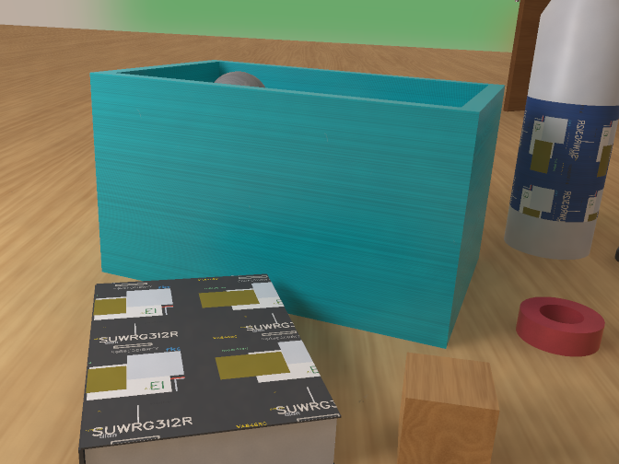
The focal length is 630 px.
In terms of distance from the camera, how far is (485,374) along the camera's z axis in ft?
1.114

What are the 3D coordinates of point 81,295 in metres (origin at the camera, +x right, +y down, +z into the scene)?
(-0.183, 0.051, 0.505)

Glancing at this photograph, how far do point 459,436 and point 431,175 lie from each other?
176mm

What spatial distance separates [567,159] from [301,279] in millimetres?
303

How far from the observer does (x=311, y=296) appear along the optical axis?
48.3 centimetres

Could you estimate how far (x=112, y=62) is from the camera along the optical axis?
7.891 feet

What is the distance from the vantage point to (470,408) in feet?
1.020

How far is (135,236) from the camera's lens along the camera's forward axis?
527 millimetres

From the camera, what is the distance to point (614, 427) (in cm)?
37.7

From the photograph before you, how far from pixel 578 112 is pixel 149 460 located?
0.493m

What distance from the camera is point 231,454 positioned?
310 mm

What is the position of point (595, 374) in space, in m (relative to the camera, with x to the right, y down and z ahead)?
(0.196, 0.098, 0.434)

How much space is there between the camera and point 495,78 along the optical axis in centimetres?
259.6

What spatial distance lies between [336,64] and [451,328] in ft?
8.233

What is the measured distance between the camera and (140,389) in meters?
0.329

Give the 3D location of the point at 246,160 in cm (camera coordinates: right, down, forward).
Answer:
(-4.7, -5.3, 46.9)
